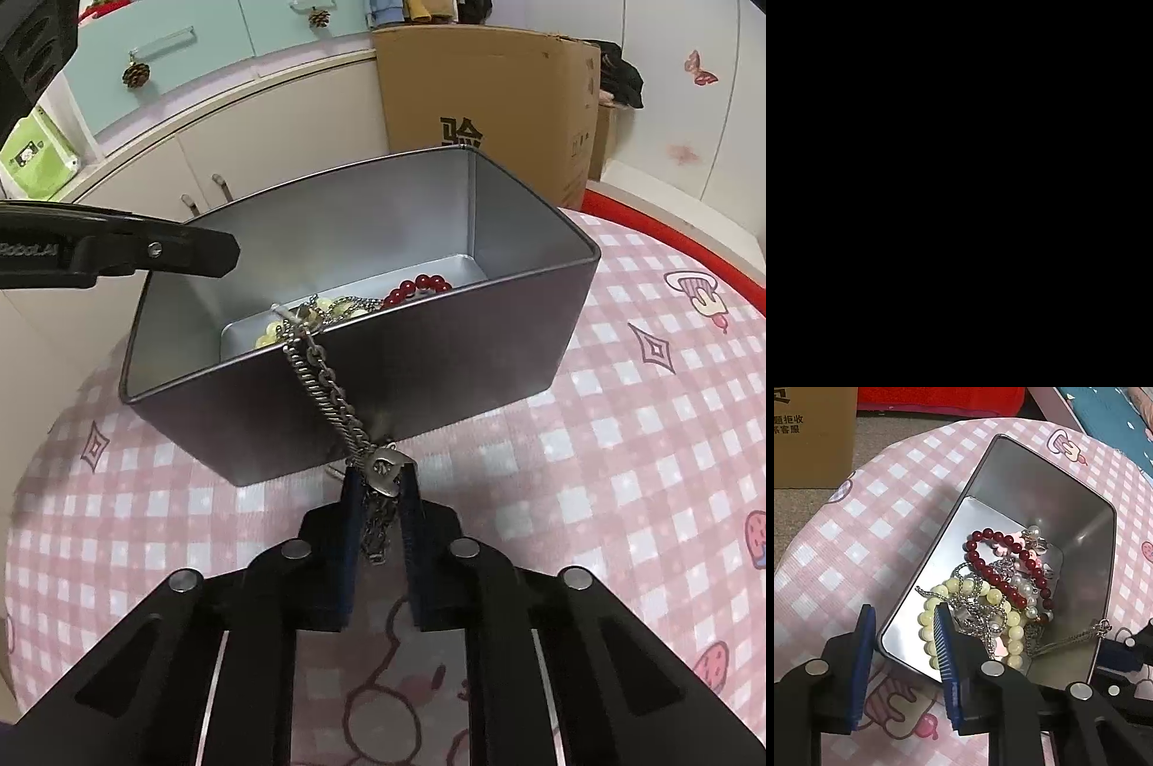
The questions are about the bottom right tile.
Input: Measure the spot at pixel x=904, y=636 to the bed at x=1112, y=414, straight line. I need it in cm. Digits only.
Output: 132.9
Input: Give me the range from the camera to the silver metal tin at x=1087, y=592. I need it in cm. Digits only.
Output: 16.5
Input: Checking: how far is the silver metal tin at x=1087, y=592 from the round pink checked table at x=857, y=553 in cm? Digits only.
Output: 14.5
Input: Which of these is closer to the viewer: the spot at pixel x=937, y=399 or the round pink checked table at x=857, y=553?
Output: round pink checked table at x=857, y=553
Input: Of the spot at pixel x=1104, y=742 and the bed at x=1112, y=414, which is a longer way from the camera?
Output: bed at x=1112, y=414
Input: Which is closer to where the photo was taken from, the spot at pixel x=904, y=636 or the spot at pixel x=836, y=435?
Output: spot at pixel x=904, y=636
